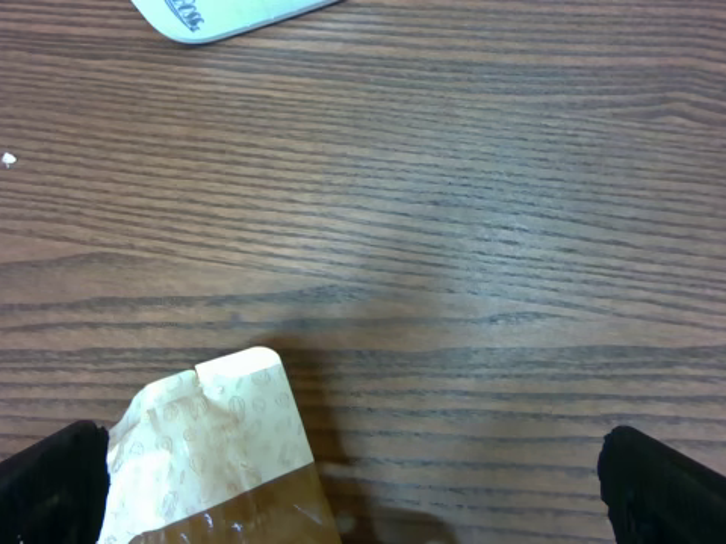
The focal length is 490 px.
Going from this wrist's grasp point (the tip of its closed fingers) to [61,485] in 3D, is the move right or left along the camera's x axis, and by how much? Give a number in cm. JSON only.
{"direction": "left", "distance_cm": 4.8}

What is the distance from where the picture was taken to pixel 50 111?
212 mm

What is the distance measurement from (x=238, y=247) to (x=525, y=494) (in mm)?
148

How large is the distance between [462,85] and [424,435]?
0.14 meters

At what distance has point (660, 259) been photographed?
0.18 meters

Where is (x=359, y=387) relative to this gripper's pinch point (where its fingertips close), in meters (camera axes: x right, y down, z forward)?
(-0.002, 0.011, 0.098)

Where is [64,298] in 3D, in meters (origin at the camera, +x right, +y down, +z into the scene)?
(-0.126, 0.011, 0.207)

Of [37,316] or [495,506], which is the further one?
[37,316]

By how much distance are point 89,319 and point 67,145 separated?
7.6 cm

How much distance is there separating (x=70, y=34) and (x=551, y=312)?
235 millimetres

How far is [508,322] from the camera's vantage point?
189 millimetres

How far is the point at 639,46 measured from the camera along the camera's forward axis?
0.622 feet

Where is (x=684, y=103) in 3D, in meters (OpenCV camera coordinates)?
(0.125, -0.065, 0.187)

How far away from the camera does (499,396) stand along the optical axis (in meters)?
0.19

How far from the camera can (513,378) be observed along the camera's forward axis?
188 millimetres

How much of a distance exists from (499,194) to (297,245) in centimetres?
8.3

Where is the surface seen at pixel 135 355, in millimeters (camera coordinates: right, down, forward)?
(-94, 35, 203)

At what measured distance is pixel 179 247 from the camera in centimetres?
20.3

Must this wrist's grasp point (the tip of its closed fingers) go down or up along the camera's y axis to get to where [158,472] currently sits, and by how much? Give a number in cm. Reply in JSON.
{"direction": "down", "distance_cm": 2.8}

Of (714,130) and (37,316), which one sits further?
(37,316)

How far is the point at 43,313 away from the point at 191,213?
7.7 centimetres

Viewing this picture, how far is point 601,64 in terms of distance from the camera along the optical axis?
191 mm

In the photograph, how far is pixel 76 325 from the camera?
0.21 meters

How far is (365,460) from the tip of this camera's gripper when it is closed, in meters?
0.10
